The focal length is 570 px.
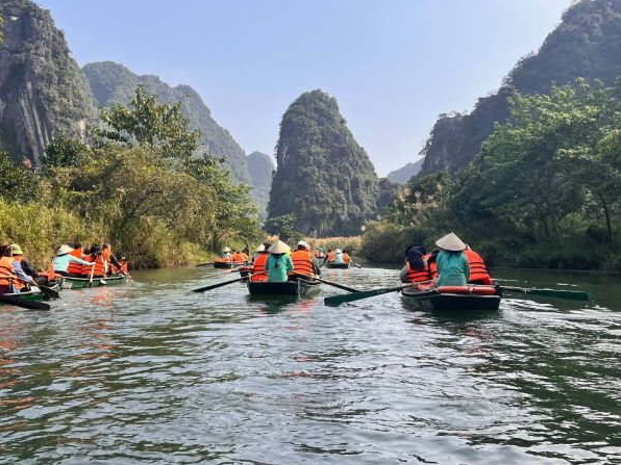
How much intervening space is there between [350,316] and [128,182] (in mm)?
20255

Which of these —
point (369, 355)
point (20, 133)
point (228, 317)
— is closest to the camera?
point (369, 355)

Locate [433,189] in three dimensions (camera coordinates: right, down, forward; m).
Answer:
(9.53, -3.29, 44.67)

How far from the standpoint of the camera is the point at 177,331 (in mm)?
9104

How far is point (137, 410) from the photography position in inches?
186

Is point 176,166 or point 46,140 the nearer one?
point 176,166

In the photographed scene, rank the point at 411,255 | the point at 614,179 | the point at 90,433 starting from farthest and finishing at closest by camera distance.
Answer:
1. the point at 614,179
2. the point at 411,255
3. the point at 90,433

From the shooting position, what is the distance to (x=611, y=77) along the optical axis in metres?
77.4

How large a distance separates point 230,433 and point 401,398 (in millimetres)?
1739

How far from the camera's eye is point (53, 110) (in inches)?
3058

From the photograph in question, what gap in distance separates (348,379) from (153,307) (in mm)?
7395

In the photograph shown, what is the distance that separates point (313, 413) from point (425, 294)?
6977mm

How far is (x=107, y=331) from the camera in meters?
8.97

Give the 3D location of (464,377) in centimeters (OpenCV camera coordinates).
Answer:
(162, 153, 605)

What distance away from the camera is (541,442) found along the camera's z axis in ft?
13.4

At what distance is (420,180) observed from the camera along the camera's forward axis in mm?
46375

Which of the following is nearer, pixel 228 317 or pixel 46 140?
pixel 228 317

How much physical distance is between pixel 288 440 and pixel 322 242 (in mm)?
58130

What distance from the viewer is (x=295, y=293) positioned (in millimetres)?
13885

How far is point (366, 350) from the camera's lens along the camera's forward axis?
768 centimetres

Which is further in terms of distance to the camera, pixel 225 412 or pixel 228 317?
pixel 228 317

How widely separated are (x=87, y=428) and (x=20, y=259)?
10.7 metres

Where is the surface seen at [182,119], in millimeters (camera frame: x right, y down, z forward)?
(-9702, -8591, 42826)
